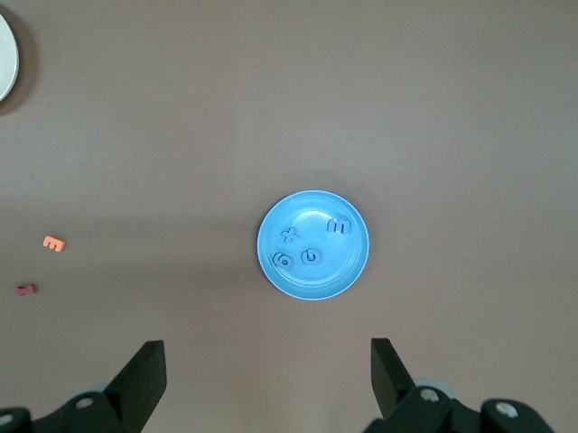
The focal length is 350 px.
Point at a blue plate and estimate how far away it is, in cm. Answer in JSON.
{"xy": [313, 236], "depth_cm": 63.5}
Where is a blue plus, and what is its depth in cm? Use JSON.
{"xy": [290, 234], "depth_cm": 63.4}
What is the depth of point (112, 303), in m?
0.65
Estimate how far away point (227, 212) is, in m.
0.63
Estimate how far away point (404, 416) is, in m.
0.10
